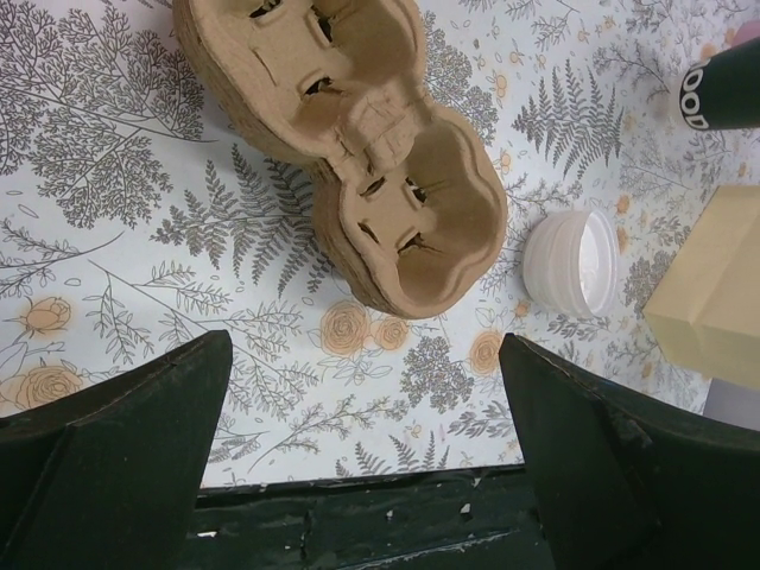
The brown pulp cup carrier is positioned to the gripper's left.
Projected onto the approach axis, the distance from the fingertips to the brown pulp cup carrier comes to 16 cm.
